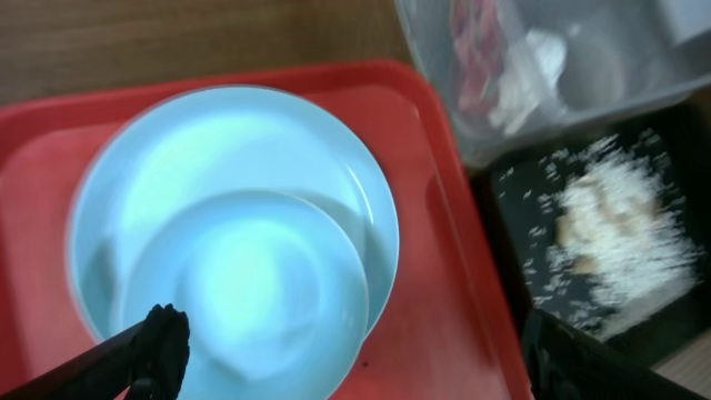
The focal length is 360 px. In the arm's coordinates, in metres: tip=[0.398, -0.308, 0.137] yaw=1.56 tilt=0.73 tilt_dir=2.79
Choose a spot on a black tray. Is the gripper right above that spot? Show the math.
Black tray: at (672, 337)
Spot straight below the gripper: (290, 300)
Offset right in the picture: about 0.313 m
Offset up in the picture: about -0.031 m
Picture right, in the arm's axes = (cos(yaw), sin(yaw)) = (cos(1.56), sin(1.56)) = (0.011, 1.000)
Picture up, in the arm's axes = (-sin(yaw), cos(yaw)) = (-1.000, 0.011)
Move = offset right * picture right + offset up * picture up = 0.313 * (0.011, 1.000) + (-0.031) * (-1.000, 0.011) = (0.034, 0.313) m
Goal = tip + move = (0.398, -0.308) + (0.034, 0.313) = (0.432, 0.005) m
Distance to move = sqrt(0.034^2 + 0.313^2) = 0.315 m
Lined up (within 0.02 m)? 0.315 >= 0.02, so no
